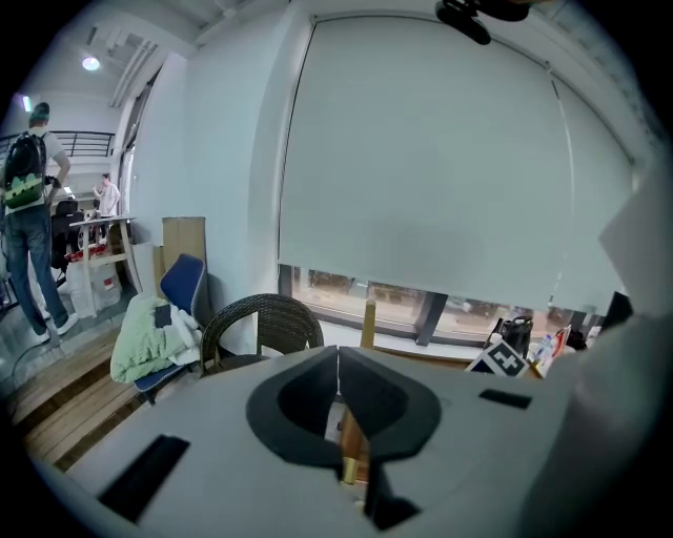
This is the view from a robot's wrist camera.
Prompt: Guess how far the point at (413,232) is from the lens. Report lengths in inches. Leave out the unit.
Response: 25.8

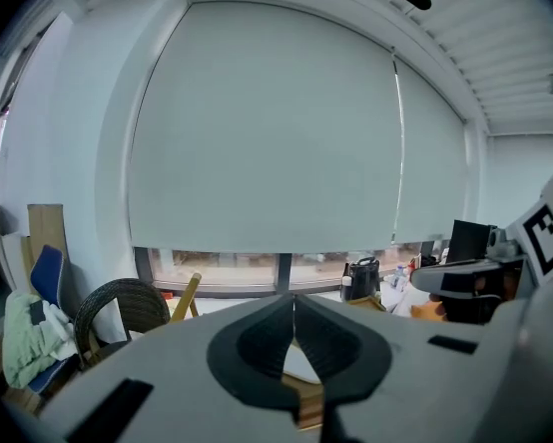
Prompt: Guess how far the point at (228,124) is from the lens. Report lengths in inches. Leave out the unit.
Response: 26.1

